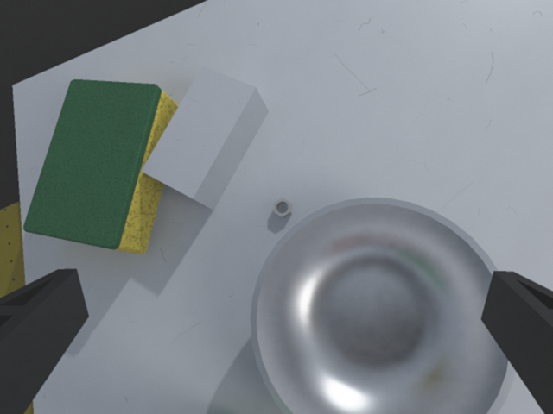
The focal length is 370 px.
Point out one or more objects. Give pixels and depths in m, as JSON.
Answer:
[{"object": "nut", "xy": [279, 203], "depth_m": 0.211}, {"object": "block", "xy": [207, 136], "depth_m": 0.202}, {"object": "sponge", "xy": [102, 166], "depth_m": 0.209}, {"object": "bowl", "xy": [378, 315], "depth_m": 0.184}]

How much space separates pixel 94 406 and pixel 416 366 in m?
0.18

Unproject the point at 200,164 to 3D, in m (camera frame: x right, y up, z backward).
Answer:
(-0.041, 0.023, -0.199)

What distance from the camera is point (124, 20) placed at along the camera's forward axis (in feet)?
1.85

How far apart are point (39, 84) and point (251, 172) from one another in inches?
7.48

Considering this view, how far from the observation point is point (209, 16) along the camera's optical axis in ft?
0.84

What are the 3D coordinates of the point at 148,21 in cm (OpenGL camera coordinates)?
(-20.3, 29.3, -58.1)

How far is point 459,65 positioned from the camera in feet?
0.68

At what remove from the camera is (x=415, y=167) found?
200 mm

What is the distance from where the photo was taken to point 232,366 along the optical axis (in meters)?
0.20

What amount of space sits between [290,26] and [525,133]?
0.15m

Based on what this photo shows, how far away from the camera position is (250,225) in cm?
21.5

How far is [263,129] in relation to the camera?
227mm

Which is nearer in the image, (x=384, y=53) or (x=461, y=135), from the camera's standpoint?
(x=461, y=135)

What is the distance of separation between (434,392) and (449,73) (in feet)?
0.55

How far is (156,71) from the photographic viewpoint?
256mm

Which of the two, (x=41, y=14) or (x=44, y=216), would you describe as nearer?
(x=44, y=216)
